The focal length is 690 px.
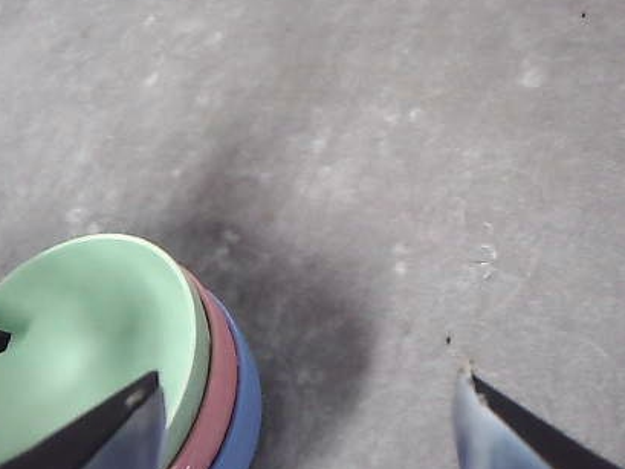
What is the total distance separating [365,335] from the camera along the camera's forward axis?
1.287 feet

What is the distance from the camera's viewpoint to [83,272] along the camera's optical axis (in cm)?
36.4

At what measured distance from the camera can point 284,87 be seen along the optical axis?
20.67 inches

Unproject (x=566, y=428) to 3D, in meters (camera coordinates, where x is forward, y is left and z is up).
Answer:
(0.328, -0.121, -0.093)

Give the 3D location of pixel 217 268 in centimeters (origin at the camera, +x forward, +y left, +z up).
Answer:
(46.0, 6.3, -2.3)

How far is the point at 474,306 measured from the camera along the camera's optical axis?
37.6 cm

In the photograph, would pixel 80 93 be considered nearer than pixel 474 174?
No

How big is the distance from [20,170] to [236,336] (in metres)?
0.355

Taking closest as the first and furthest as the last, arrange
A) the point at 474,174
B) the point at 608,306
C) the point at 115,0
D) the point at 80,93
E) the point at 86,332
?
1. the point at 608,306
2. the point at 86,332
3. the point at 474,174
4. the point at 80,93
5. the point at 115,0

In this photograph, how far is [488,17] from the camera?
48.3 cm

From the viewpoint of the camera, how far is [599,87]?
0.419 m

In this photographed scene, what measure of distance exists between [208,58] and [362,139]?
181mm

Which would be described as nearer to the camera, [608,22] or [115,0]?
[608,22]

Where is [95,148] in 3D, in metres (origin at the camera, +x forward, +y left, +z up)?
(0.575, 0.180, 0.071)

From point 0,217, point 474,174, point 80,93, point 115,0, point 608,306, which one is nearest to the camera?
point 608,306

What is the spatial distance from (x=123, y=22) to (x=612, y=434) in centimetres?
54.7

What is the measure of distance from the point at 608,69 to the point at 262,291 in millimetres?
252

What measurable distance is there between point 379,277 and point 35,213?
309 millimetres

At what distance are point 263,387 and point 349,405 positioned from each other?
0.182ft

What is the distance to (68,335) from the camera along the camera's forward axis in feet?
1.223

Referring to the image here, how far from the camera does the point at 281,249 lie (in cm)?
44.7

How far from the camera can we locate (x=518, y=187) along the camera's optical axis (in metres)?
0.404

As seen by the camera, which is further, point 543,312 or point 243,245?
point 243,245
